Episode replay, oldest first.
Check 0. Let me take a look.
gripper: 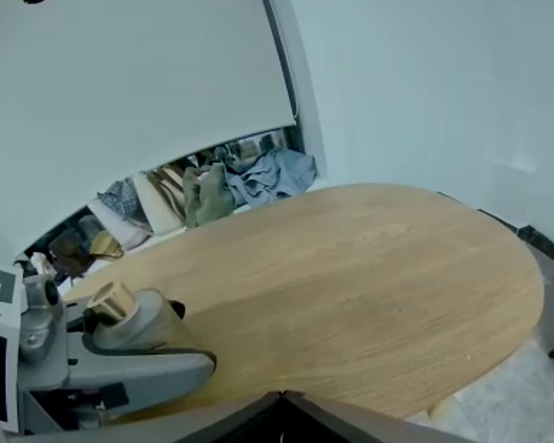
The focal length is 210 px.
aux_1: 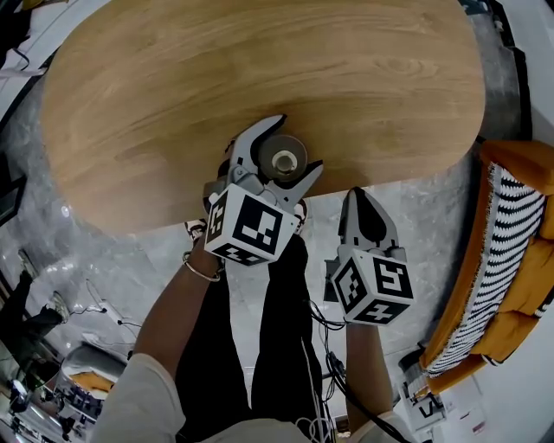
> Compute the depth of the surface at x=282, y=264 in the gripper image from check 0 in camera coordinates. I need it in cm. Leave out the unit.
27.4
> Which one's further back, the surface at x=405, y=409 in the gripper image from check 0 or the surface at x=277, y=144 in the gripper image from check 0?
surface at x=277, y=144 in the gripper image from check 0
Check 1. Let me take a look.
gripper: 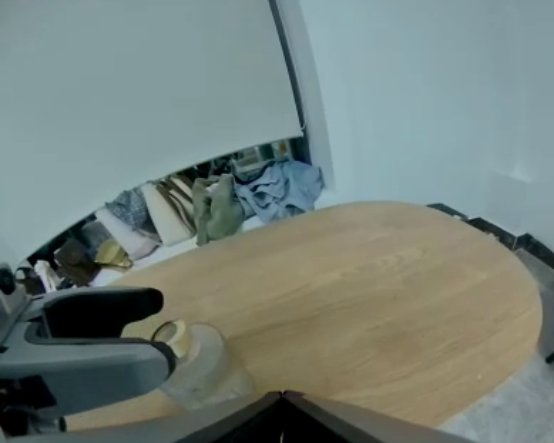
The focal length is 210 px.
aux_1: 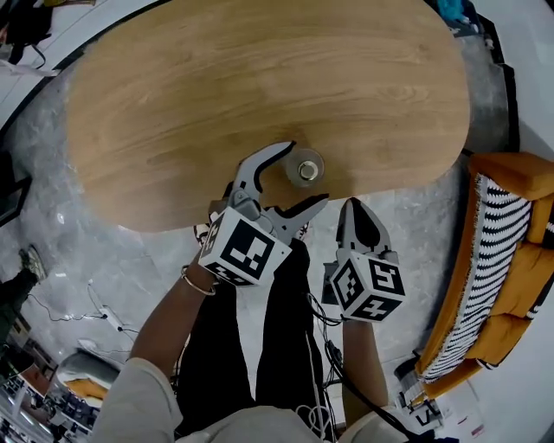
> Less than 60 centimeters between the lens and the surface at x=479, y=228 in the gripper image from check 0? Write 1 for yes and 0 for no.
1
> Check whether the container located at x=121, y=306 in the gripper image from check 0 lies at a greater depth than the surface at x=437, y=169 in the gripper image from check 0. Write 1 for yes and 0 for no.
0
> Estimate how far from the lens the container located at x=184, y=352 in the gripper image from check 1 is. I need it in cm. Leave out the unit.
12.3
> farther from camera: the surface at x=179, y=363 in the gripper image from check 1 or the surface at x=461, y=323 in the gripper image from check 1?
surface at x=461, y=323 in the gripper image from check 1
